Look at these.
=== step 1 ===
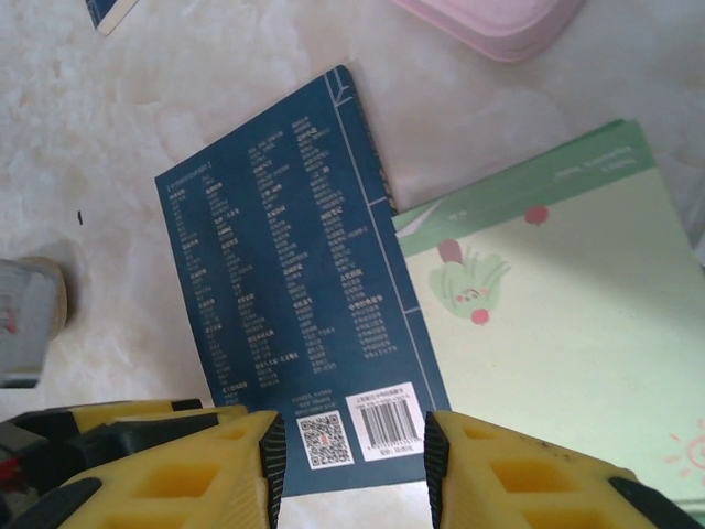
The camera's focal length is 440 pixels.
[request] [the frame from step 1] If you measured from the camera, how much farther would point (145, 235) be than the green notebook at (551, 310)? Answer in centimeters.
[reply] 10.8
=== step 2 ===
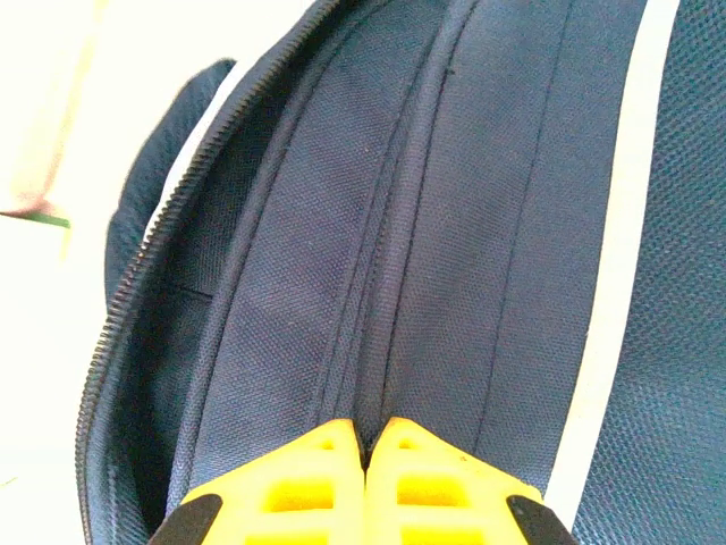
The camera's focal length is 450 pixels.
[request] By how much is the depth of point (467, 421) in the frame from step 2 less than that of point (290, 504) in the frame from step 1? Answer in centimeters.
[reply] 12.0
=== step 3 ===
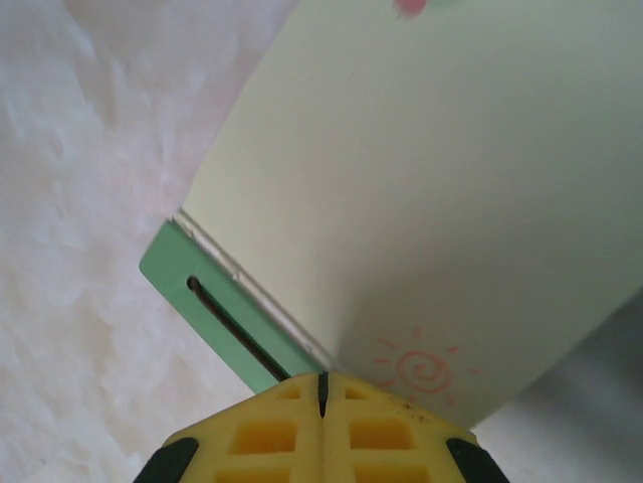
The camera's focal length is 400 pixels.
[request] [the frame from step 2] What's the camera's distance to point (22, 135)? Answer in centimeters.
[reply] 24.7
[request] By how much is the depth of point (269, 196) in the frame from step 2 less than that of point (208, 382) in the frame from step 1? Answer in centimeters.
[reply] 12.6
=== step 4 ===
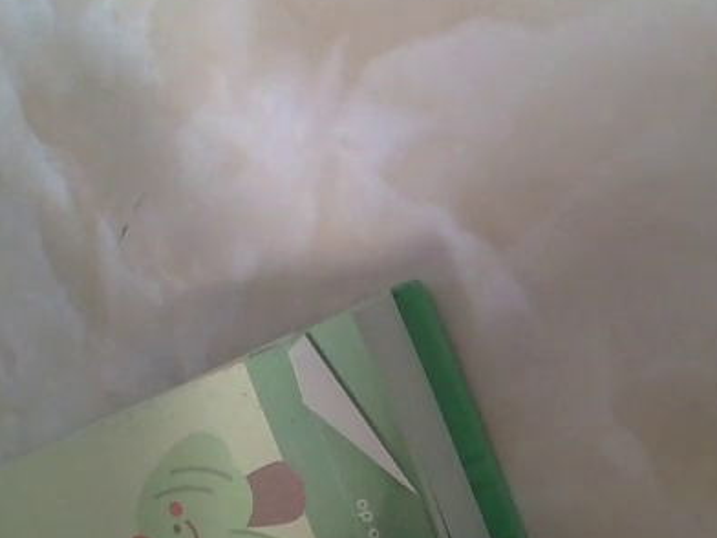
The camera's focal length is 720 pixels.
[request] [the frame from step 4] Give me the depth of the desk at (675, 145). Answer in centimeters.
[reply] 8.2
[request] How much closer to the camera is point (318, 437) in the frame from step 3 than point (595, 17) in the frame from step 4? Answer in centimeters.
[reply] 2.3
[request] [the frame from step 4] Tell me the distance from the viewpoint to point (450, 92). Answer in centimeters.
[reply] 9.8
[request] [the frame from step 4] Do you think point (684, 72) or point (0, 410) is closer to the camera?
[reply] point (684, 72)
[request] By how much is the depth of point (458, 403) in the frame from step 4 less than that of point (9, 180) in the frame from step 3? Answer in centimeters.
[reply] 6.2
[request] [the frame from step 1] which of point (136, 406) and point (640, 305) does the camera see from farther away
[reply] point (136, 406)
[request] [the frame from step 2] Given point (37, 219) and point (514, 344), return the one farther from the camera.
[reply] point (37, 219)
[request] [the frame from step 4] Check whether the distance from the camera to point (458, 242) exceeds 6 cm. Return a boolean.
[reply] True
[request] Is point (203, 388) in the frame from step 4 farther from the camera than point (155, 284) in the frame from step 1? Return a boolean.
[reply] False
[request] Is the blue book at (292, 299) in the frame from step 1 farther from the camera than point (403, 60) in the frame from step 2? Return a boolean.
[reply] True
